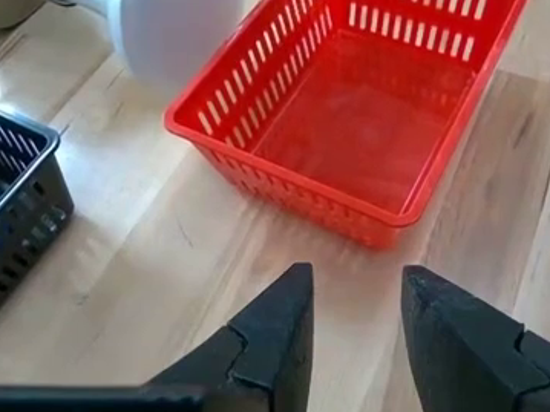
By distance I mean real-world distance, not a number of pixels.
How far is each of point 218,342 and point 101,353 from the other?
174 mm

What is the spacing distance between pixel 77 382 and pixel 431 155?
197 millimetres

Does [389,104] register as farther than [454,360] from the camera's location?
Yes

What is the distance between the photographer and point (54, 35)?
345mm

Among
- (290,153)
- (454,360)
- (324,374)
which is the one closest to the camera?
(454,360)

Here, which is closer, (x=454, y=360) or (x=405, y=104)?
(x=454, y=360)

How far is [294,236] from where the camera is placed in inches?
9.52

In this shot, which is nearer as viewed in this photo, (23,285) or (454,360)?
(454,360)

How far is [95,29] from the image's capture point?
34.3 centimetres

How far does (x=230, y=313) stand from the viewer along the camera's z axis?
0.226 metres

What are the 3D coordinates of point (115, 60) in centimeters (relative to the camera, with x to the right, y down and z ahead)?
(-10.1, -9.3, 32.5)

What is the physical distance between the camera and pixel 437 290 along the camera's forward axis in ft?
0.289

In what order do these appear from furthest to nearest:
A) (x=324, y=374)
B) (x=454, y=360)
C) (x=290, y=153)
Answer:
(x=290, y=153) → (x=324, y=374) → (x=454, y=360)

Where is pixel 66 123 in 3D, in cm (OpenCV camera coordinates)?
(-12.2, -4.9, 30.2)

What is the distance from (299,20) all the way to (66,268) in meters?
0.177

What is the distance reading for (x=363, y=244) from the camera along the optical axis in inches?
9.04

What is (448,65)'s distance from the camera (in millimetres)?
281

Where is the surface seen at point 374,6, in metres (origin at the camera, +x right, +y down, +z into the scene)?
(0.058, -0.116, 0.284)

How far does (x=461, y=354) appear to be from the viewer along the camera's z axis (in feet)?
0.233

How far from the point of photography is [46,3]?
364 mm

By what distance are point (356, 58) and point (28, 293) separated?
217 millimetres

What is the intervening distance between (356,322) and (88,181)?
16.3cm

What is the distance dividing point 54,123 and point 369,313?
0.706 ft
